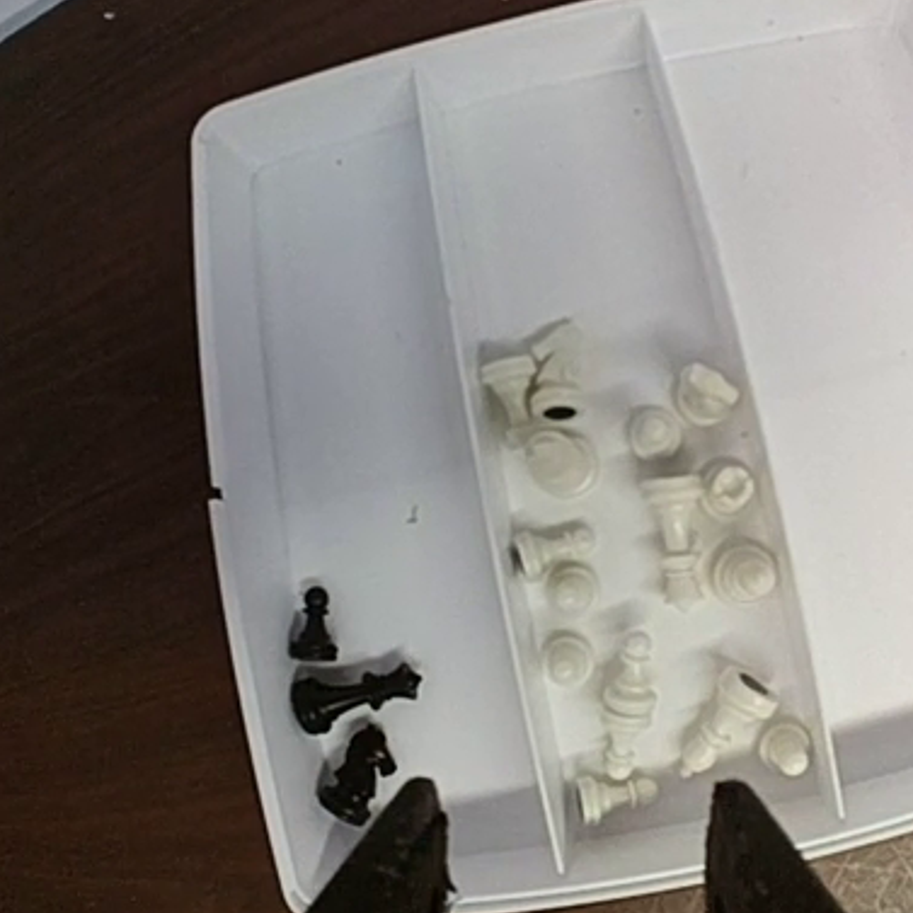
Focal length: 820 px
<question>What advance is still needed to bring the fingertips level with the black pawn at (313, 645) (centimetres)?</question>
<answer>12.6 centimetres.</answer>
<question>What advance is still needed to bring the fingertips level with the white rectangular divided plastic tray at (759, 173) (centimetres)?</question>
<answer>21.5 centimetres.</answer>
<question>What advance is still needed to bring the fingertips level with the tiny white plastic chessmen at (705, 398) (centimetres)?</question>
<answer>15.4 centimetres.</answer>
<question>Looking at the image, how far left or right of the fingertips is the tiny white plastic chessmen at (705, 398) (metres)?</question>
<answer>0.038 metres to the right.</answer>
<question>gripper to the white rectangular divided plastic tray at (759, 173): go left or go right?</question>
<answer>Right.</answer>
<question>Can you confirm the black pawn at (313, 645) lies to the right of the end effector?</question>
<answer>No.</answer>
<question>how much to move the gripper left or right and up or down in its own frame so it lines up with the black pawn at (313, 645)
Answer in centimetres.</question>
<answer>8.4 centimetres to the left, 8.6 centimetres down.</answer>
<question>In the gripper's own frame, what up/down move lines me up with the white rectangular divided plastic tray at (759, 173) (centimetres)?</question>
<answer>4.6 centimetres up.</answer>
